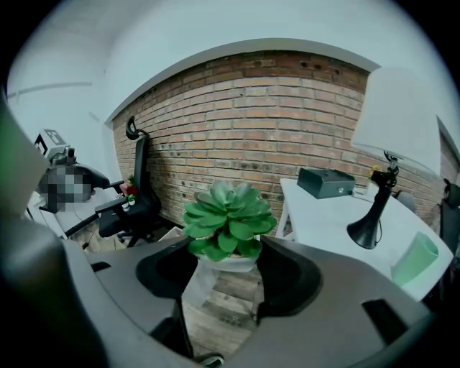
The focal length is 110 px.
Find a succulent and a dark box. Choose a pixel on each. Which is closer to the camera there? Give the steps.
Succulent: pixel (224, 220), depth ≈ 7.3 cm
Dark box: pixel (320, 183), depth ≈ 32.1 cm
Compare the depths: 7.3 < 32.1
Closer to the camera: succulent
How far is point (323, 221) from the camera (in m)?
0.233
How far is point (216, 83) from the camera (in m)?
0.516
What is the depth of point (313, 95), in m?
0.377
